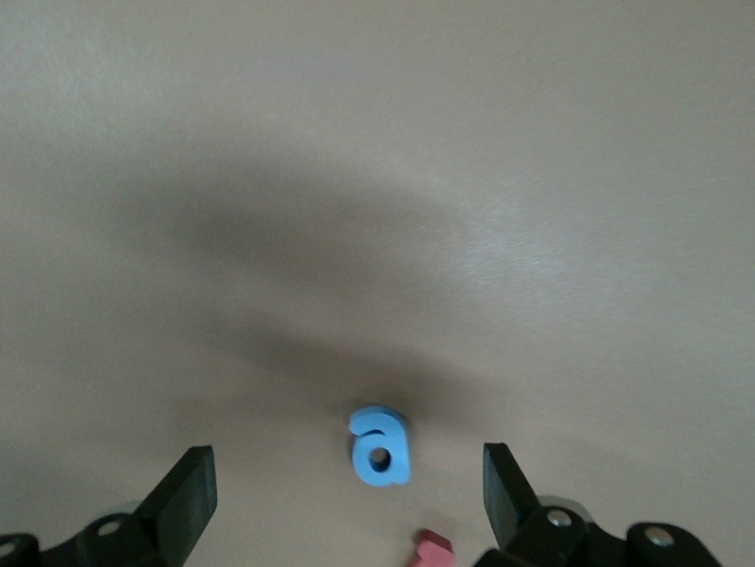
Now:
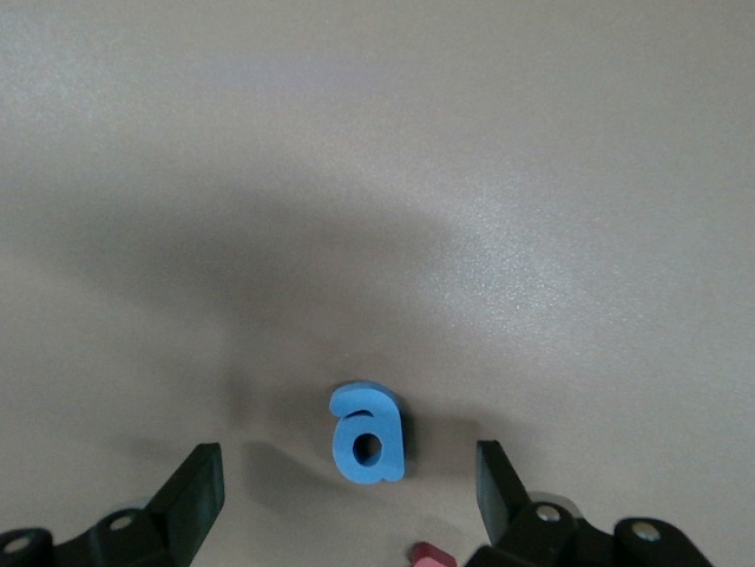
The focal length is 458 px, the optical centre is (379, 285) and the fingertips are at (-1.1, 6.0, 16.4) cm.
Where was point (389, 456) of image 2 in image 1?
[397, 464]
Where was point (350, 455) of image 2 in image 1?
[367, 464]
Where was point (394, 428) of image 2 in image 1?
[401, 442]
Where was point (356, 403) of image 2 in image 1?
[370, 424]
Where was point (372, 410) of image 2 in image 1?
[383, 429]
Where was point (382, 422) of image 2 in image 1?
[391, 438]
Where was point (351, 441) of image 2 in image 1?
[367, 454]
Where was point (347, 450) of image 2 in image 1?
[364, 461]
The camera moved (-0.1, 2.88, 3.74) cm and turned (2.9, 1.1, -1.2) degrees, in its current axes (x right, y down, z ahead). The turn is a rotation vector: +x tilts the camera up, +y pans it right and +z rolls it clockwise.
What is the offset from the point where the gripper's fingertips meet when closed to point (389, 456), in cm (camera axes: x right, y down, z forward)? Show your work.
Match in image 1: (397, 464)
Lens distortion: small
Without the rotation = (397, 464) rotated by (-2.9, -1.1, 1.2) degrees = (384, 491)
Parallax in y = 491 − 456 = 35 px
Pixels from centre = 491 − 285 = 206 px
Depth = (focal length × move down − pixels from centre × move ahead) ÷ parallax = (458 × 2.88 − 206 × 3.74) ÷ 35 = (1319.04 − 770.44) ÷ 35 = 548.6 ÷ 35 = 15.7 cm
Right of the camera = (x − centre x) × depth ÷ focal length = (389 − 379) × 15.7 ÷ 458 = 0.3 cm
Down from the camera = (y − centre y) × depth ÷ focal length = (456 − 285) × 15.7 ÷ 458 = 5.9 cm
Offset = (right, down, depth) − fingertips = (0.3, 5.9, 15.7) − (-1.1, 6.0, 16.4) = (1.4, -0.1, -0.7) cm
Between the fingers? yes
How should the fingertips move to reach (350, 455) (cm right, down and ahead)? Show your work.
Match in image 1: (367, 464)
Lens distortion: small
Without the rotation = (367, 464) rotated by (-2.9, -1.1, 1.2) degrees = (354, 491)
Parallax in y = 491 − 455 = 36 px
Pixels from centre = 491 − 285 = 206 px
Depth = (focal length × move down − pixels from centre × move ahead) ÷ parallax = (458 × 2.88 − 206 × 3.74) ÷ 36 = (1319.04 − 770.44) ÷ 36 = 548.6 ÷ 36 = 15.2 cm
Right of the camera = (x − centre x) × depth ÷ focal length = (350 − 379) × 15.2 ÷ 458 = -1.0 cm
Down from the camera = (y − centre y) × depth ÷ focal length = (455 − 285) × 15.2 ÷ 458 = 5.6 cm
Offset = (right, down, depth) − fingertips = (-1.0, 5.6, 15.2) − (-1.1, 6.0, 16.4) = (0.1, -0.4, -1.2) cm
Between the fingers? yes
